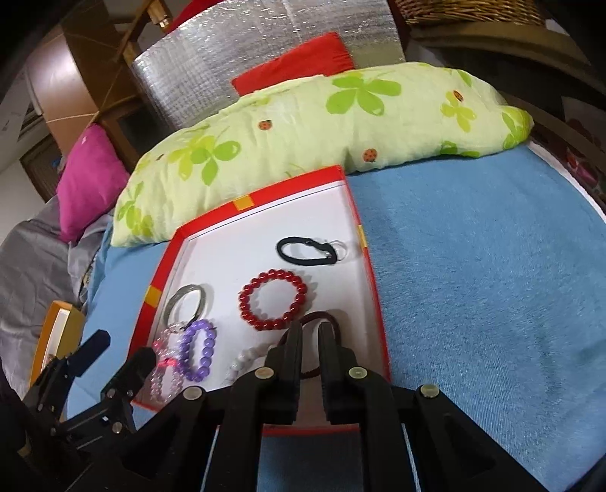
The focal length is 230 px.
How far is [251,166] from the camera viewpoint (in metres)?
0.283

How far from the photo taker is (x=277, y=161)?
10.83 inches

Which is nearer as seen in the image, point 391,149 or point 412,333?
point 412,333

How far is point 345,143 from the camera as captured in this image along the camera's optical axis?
0.807 ft

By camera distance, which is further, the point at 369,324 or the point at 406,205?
the point at 406,205

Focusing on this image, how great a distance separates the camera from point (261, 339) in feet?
0.608

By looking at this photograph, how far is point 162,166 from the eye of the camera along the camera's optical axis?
0.331 m

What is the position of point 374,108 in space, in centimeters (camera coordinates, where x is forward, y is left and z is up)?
(22.5, -8.1, 19.1)

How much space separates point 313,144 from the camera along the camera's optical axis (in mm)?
255

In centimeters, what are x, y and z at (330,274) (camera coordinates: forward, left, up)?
(20.3, -2.0, -0.6)

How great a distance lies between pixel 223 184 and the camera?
11.78 inches

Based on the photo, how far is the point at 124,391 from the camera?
92mm

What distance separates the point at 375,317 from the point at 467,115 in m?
0.299

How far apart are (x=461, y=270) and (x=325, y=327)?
13.4cm

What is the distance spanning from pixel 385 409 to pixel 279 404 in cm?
3.5

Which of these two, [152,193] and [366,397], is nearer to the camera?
[366,397]

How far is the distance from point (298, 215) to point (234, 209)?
10.3cm
